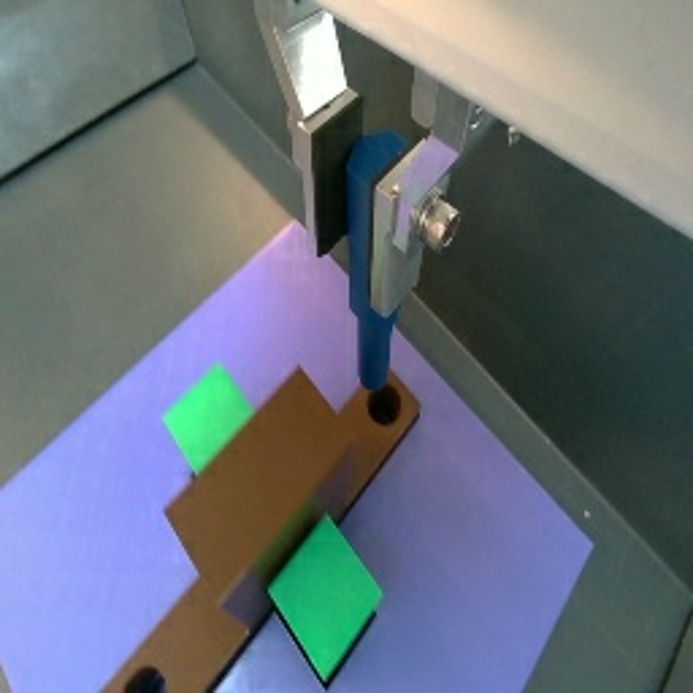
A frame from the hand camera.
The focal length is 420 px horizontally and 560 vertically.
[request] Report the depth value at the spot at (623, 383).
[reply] 0.250 m
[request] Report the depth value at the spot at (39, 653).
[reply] 0.188 m
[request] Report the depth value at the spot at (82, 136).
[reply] 0.390 m
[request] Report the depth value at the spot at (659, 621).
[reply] 0.254 m
